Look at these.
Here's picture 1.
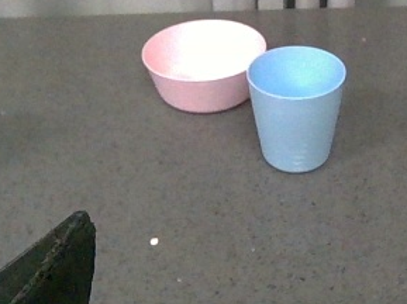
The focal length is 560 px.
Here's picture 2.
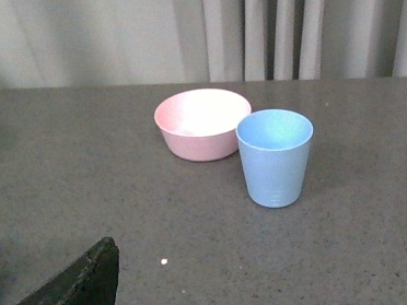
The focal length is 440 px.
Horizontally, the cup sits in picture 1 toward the right.
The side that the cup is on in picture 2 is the right.
